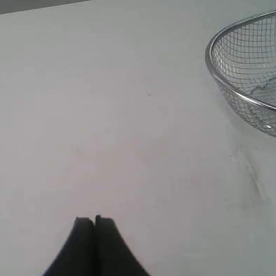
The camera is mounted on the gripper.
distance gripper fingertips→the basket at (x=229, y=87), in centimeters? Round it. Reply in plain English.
The gap between the jaw tips and the basket at (x=229, y=87) is about 24 centimeters.

